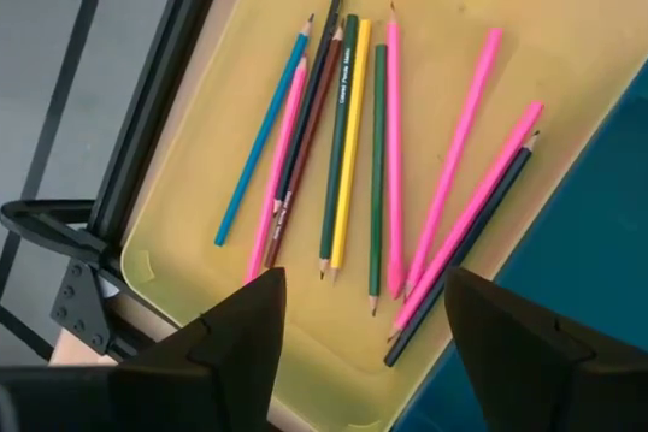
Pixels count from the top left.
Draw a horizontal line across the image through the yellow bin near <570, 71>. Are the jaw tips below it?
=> yes
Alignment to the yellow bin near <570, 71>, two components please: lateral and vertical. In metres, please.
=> 0.127 meters right, then 0.059 meters up
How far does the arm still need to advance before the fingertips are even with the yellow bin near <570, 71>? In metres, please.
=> approximately 0.142 meters
